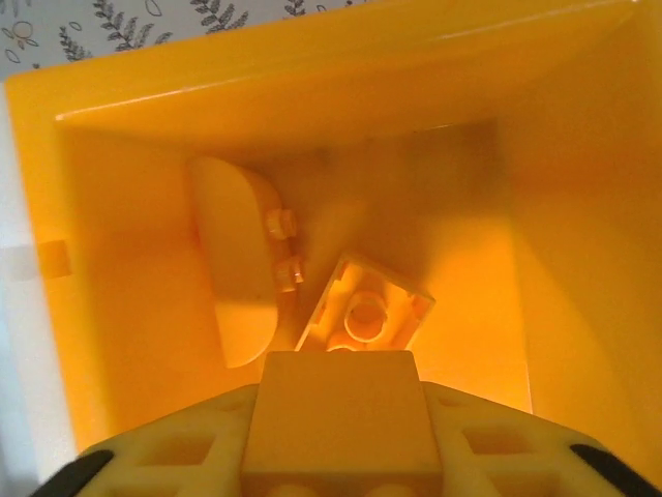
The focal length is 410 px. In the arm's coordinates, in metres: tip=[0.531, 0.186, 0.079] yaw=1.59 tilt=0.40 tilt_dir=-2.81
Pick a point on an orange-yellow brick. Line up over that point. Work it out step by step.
Orange-yellow brick: at (341, 414)
Where the gripper would land: (339, 402)
Offset right in the picture ~ 0.002 m
Offset up in the picture ~ 0.007 m (measured parallel to the ground, though from here the point appears below the landing spot)
Picture right, in the arm's axes = (cos(yaw), sin(yaw)) = (cos(1.59), sin(1.59)) = (-0.019, 1.000)
Picture up, in the arm's axes = (-sin(yaw), cos(yaw)) = (-1.000, -0.019)
Move = offset right * picture right + offset up * picture up = 0.002 * (-0.019, 1.000) + 0.007 * (-1.000, -0.019) = (-0.007, 0.002) m
New position = tip + move = (0.531, 0.186) + (-0.007, 0.002) = (0.524, 0.188) m
Length of the move = sqrt((-0.007)**2 + 0.002**2) = 0.007 m
Lined up before the move (within 0.02 m)? 0.007 < 0.02, so yes
